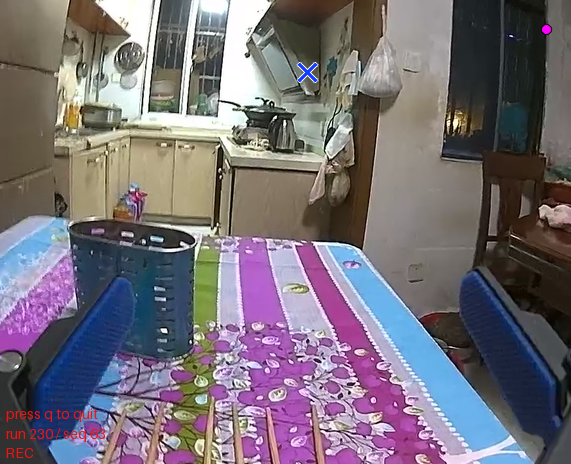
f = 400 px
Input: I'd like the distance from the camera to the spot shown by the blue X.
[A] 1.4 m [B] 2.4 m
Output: B
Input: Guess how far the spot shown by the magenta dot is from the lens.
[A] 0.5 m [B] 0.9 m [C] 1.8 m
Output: C
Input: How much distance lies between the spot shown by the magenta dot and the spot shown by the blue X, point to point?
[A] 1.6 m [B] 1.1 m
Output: A
